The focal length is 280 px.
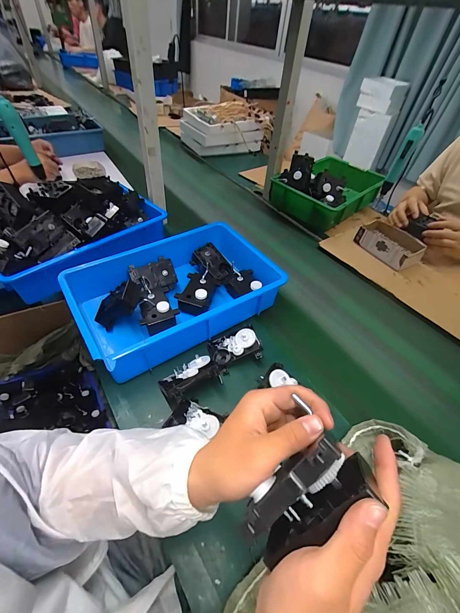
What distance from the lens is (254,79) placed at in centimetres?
227.0

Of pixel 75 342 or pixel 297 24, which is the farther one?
pixel 75 342

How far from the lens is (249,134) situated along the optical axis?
1.275 meters

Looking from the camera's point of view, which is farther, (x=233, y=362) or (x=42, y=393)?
(x=42, y=393)

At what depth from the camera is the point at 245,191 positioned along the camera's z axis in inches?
42.69

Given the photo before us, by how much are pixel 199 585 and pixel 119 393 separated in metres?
0.300

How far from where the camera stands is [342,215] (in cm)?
89.2

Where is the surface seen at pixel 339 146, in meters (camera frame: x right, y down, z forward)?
(0.864, -1.266, 2.188)

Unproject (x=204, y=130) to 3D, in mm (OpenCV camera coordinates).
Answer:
(-114, -787, 1236)

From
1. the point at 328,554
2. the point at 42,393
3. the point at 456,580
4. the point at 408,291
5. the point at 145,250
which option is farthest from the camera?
the point at 42,393

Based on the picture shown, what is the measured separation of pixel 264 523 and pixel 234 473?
0.126 feet

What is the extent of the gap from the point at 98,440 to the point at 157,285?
1.304ft

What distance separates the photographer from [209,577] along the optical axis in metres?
0.348

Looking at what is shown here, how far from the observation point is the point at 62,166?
3.451 ft

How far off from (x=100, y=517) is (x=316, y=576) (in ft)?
0.768

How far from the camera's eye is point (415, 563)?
28.4 cm

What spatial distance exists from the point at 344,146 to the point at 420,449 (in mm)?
2418

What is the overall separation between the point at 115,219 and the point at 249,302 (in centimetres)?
39.7

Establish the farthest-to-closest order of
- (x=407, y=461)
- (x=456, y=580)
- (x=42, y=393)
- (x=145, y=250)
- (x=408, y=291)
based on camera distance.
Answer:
(x=42, y=393), (x=408, y=291), (x=145, y=250), (x=407, y=461), (x=456, y=580)

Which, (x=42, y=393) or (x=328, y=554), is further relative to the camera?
(x=42, y=393)

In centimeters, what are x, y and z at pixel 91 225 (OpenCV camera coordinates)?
(-32.8, -19.3, 65.4)

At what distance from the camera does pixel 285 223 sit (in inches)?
36.42

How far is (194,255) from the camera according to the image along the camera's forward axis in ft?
2.304
